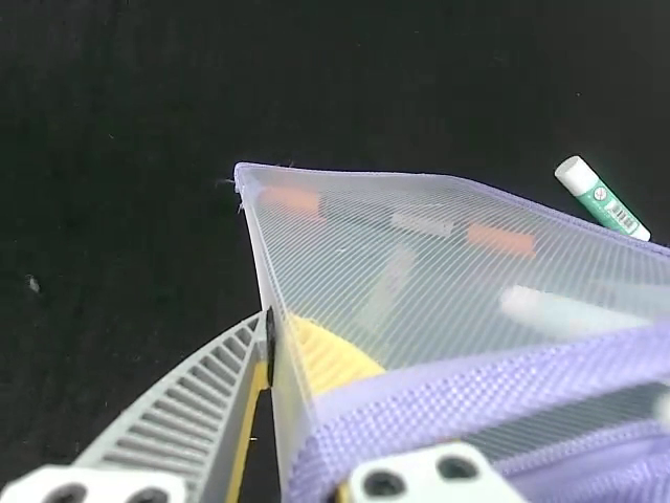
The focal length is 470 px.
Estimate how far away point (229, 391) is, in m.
0.103
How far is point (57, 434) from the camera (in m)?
0.276
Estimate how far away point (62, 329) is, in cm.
27.3
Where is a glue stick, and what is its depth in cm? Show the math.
Location: (573, 173)
Opposite edges: (592, 214), (613, 194)
Apparent size = √((613 - 592)² + (214 - 194)²) = 29 px
Actual size ≈ 2.0 cm
Depth = focal length · actual size / apparent size = 470 · 2.0 / 29 = 32.4 cm
